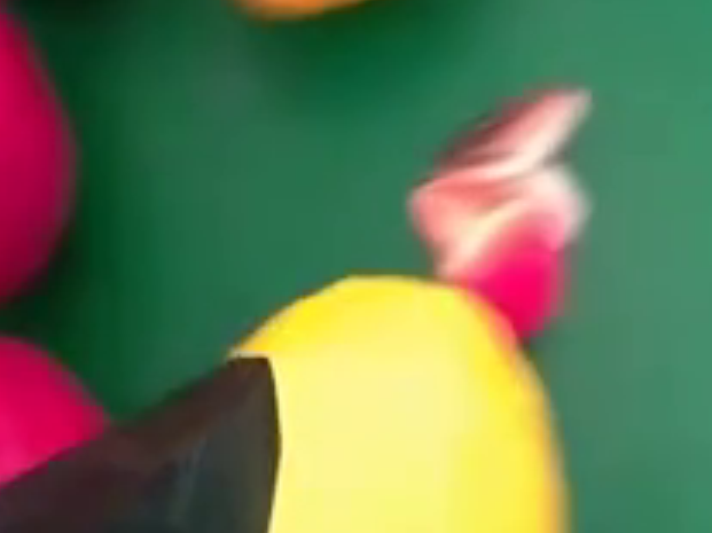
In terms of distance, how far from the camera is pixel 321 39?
257mm

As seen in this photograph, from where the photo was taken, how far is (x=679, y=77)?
0.820ft

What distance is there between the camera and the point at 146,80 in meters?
0.258

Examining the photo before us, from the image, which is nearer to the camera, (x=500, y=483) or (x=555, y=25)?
(x=500, y=483)

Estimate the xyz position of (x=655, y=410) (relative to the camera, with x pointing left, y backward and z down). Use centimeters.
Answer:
(-6.4, -23.4, 3.1)

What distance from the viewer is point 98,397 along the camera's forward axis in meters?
0.243

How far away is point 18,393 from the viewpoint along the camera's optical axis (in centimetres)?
19.3

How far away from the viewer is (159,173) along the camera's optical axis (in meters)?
0.254

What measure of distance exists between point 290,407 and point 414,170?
0.082m

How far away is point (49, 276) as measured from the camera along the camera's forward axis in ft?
0.821

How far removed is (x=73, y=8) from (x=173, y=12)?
0.022m

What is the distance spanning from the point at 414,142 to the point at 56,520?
7.30 inches

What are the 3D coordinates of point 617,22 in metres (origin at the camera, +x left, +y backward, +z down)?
(-0.061, -0.254, -0.057)

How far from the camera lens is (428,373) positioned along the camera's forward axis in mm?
185

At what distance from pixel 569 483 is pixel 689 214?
0.211ft

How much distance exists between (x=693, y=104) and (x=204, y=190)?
111mm

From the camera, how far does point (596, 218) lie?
0.243 metres

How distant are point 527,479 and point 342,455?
3.1 cm

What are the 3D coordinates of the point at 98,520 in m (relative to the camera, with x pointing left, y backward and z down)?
(0.016, -0.075, 0.016)

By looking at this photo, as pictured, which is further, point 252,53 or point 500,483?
point 252,53
